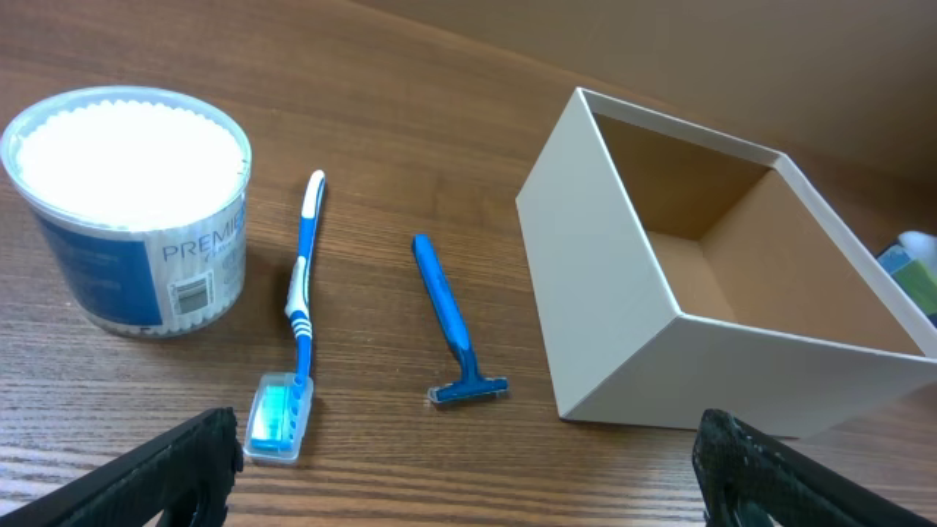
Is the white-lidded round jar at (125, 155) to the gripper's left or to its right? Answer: Easy: left.
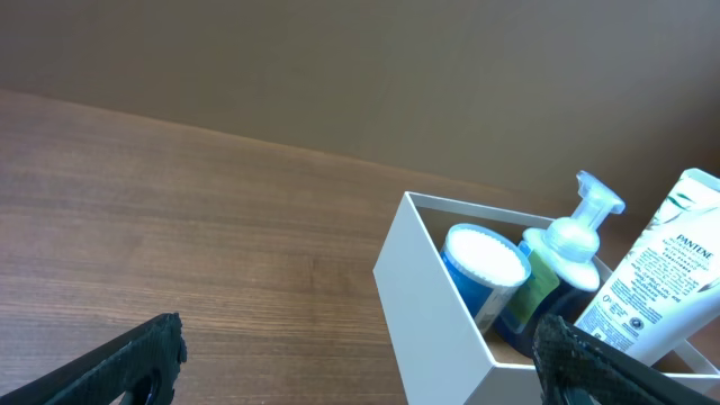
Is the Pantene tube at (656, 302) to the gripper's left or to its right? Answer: Easy: right.
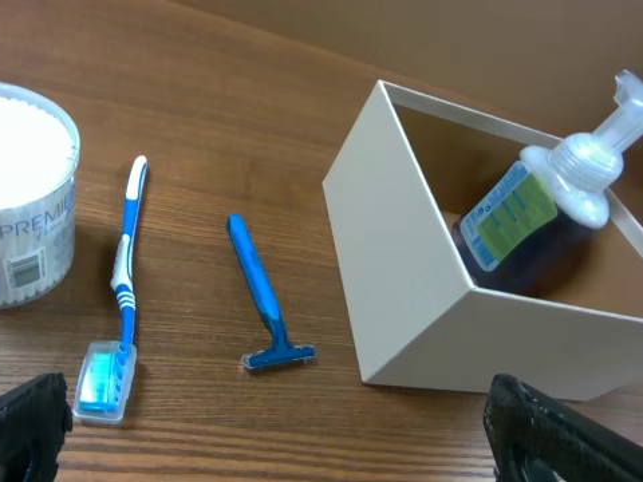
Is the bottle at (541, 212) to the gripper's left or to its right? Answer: Easy: right.
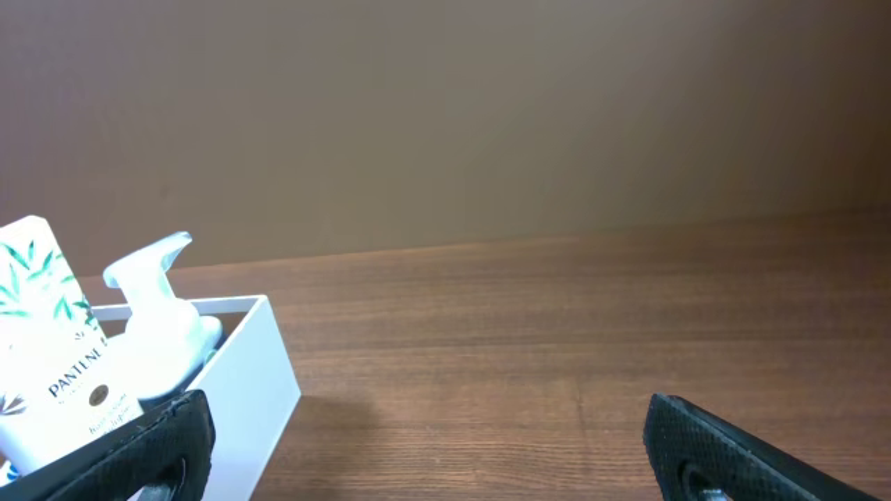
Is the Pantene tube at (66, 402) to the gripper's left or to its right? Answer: Easy: left.
